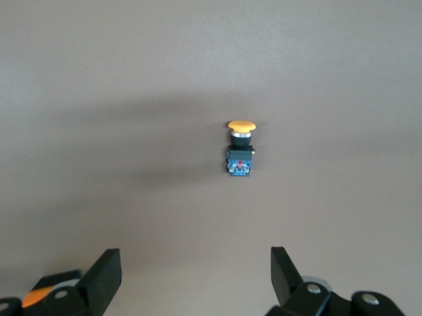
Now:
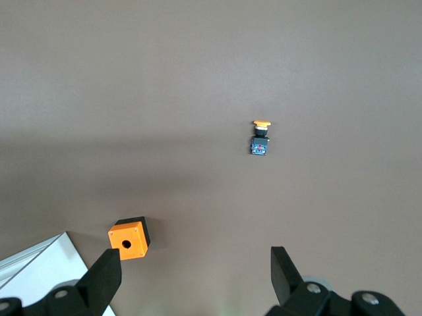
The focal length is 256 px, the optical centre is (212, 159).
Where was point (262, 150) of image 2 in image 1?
[245, 168]
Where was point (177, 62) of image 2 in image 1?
[90, 31]
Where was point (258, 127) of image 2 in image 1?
[236, 133]
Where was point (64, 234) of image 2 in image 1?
out of view
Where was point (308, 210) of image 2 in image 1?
[315, 244]
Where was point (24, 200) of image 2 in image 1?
out of view
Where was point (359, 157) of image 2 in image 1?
[390, 166]
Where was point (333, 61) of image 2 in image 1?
[355, 15]
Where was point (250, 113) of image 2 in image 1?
[223, 109]
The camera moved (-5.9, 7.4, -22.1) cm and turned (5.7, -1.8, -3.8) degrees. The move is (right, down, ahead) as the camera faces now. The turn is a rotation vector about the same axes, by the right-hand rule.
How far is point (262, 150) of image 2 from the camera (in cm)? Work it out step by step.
Match in image 1: (245, 168)
Lens distortion: small
Corrected for the turn = (245, 168) rotated by (-5.7, 1.8, 3.8) degrees = (252, 196)
Shift in y = 196 - 150 = 46 px
Pixels from centre = 196 - 159 = 37 px
Depth = (focal length · move down - pixels from centre · move ahead) / shift = (256 · 7.4 - 37 · (-22.1)) / 46 = (1894.4 - (-817.7)) / 46 = 2712.1 / 46 = 59.0 cm
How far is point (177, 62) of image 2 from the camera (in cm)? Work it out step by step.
Match in image 1: (90, 31)
Lens distortion: small
Corrected for the turn = (90, 31) rotated by (-5.7, 1.8, 3.8) degrees = (112, 56)
Shift in x = 112 - 177 = -65 px
Pixels from centre = 112 - 212 = -100 px
Depth = (focal length · move right - pixels from centre · move ahead) / shift = (256 · (-5.9) - (-100) · (-22.1)) / (-65) = (-1510.4 - 2210) / (-65) = -3720.4 / (-65) = 57.2 cm
